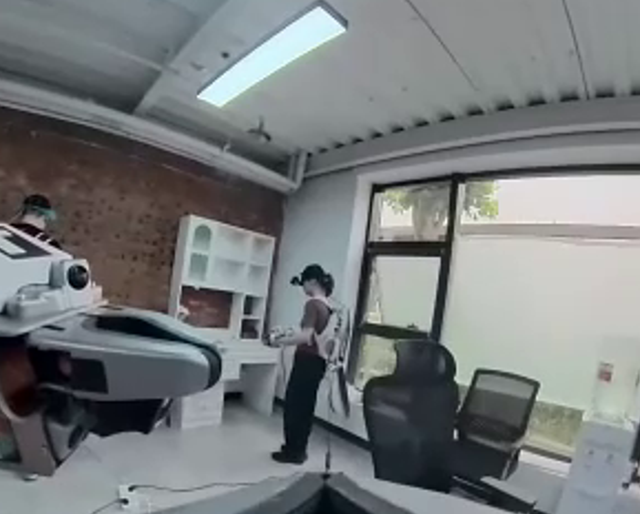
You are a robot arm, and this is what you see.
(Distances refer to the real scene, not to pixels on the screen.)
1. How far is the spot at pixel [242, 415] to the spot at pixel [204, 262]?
1.6 m
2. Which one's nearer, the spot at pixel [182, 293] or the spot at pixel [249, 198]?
The spot at pixel [182, 293]
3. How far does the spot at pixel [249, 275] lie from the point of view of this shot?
3.6 m
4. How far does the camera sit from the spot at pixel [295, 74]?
2.5 m
